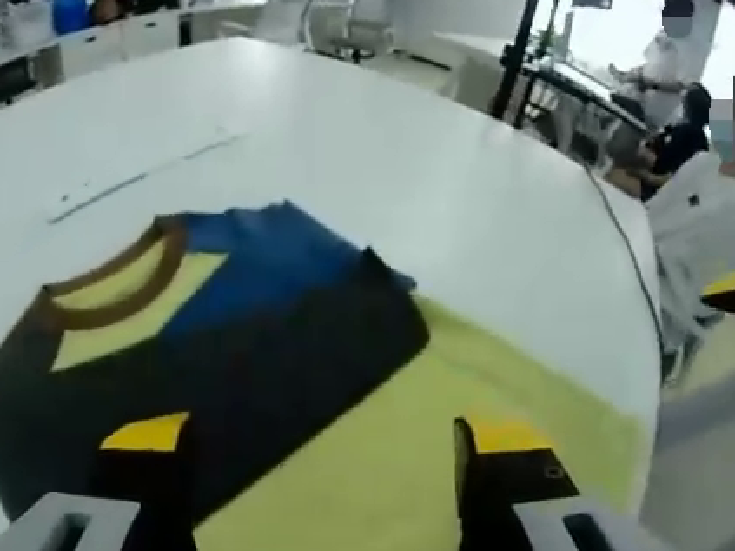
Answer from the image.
1. What's the z-distance of the template seen at (358,550) from the camera?
154 mm
2. distance from camera to the garment seen at (195,346)?
217 mm
3. What's the camera-distance offset of the spot at (403,13) beyond the spot at (607,444)?
3797 mm
4. At what distance from the camera does the spot at (579,150) appear?
1821 mm
5. Please report the distance between the lens and the spot at (86,398).
169 mm
